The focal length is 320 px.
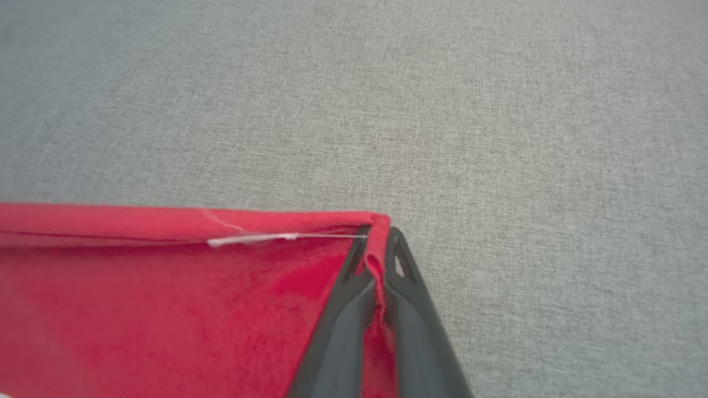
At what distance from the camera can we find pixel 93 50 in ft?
0.78

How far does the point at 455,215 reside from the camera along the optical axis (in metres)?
0.15

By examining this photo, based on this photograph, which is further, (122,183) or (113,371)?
(122,183)

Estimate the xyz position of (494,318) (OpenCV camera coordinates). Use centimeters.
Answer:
(6.1, 5.2, 13.2)

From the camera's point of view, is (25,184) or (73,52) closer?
(25,184)

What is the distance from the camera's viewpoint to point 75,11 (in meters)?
0.27

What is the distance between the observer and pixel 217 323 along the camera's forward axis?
141mm

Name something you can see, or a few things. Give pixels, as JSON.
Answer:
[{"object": "loose white thread", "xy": [260, 237]}]

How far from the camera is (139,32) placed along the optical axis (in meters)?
0.24

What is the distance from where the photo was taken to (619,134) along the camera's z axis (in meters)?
0.17

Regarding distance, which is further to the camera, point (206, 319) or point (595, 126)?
point (595, 126)

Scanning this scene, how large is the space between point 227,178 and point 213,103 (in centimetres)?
5.7

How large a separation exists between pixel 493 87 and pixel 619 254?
0.11m

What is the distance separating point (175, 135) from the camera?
7.45 inches

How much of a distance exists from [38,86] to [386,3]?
0.26 metres

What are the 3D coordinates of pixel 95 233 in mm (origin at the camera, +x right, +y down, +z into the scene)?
(-125, 17, 153)

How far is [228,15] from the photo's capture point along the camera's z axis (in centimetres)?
24.2

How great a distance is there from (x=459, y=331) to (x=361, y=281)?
0.08 metres
